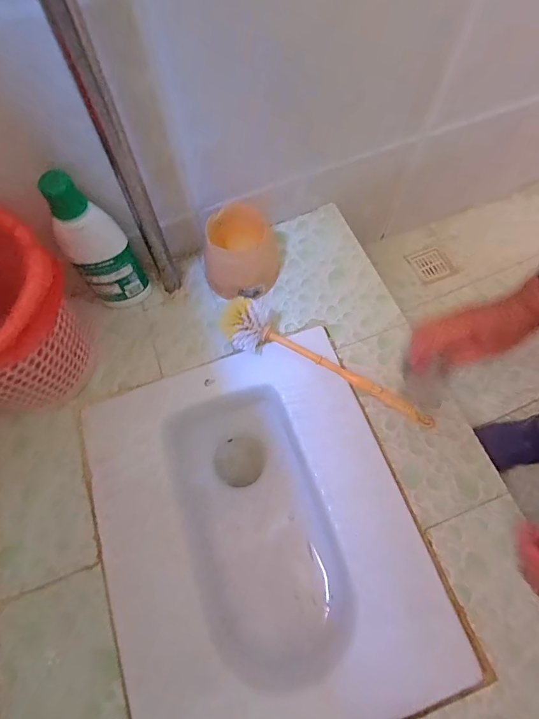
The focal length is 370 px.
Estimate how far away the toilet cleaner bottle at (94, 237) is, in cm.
55.4
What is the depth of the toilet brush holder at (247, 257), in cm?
63.9
